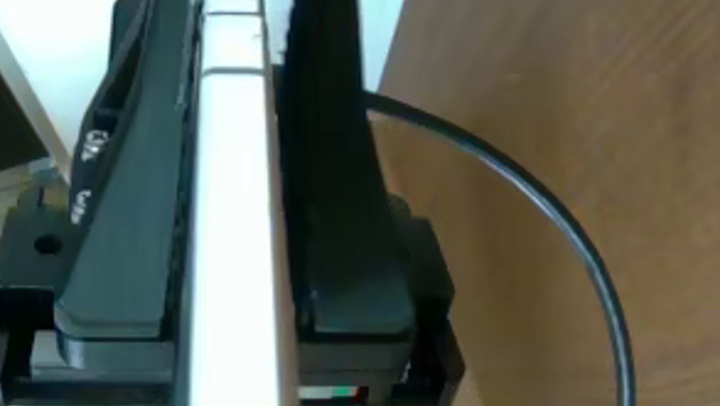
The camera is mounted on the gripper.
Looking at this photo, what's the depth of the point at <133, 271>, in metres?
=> Approximately 0.138 m.
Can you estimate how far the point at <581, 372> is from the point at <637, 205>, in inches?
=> It comes to 7.7 in.
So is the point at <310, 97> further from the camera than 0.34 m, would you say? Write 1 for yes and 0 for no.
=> 0
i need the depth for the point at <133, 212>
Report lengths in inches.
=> The point at <133, 212> sits about 5.4 in away.
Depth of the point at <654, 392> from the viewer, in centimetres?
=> 55.9 cm.
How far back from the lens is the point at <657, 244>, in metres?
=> About 0.503 m.
